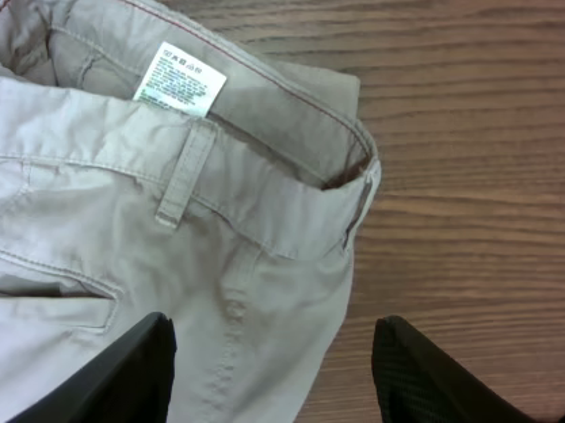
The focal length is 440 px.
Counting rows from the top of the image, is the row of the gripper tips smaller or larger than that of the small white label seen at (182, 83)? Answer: larger
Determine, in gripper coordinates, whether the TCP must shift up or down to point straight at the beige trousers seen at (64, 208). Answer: down
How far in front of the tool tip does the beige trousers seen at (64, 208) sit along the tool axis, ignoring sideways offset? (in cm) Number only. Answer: 11.7
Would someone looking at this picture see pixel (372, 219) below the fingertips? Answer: no
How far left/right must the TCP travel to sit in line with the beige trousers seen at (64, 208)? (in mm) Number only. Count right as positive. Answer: -103
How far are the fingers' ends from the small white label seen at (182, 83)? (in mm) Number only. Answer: 174
